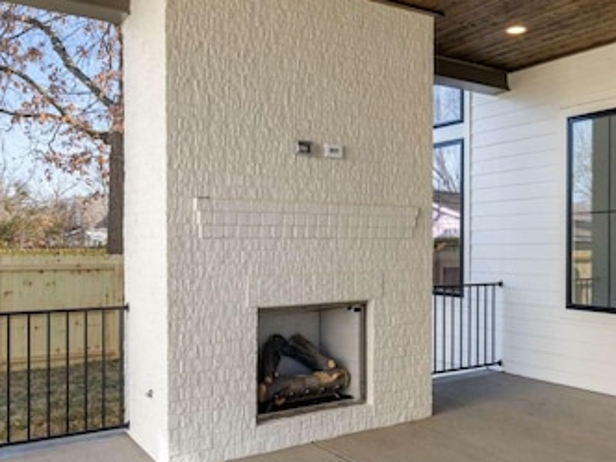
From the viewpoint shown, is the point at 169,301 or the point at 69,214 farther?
the point at 69,214

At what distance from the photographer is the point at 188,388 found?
3713 mm

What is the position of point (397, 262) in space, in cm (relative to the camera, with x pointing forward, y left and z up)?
(446, -66, -23)

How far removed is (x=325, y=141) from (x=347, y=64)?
1.90 feet

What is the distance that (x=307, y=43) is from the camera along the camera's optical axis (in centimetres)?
417

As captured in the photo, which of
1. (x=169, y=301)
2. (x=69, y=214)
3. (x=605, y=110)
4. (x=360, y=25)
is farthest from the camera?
(x=69, y=214)

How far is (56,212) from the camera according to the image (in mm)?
7538

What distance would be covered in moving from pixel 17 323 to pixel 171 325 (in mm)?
3664

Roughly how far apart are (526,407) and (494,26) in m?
3.04

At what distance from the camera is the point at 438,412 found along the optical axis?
4679mm

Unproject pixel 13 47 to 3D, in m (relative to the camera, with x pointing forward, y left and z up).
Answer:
(7.64, 3.35, 2.10)

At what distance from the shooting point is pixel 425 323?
15.0 ft

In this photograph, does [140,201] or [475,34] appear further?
[475,34]

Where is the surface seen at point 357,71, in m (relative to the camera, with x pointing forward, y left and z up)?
(4.35, -0.35, 1.10)

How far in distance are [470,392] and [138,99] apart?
354 centimetres

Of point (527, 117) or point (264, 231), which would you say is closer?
point (264, 231)

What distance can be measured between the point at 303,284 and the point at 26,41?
5.44 m

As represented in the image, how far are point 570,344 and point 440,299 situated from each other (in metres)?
1.70

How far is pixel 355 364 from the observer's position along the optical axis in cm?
441

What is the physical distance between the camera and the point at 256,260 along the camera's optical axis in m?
3.94

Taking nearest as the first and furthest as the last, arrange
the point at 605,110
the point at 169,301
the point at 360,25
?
the point at 169,301, the point at 360,25, the point at 605,110

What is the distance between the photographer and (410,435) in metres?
4.14

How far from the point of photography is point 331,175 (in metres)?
4.23
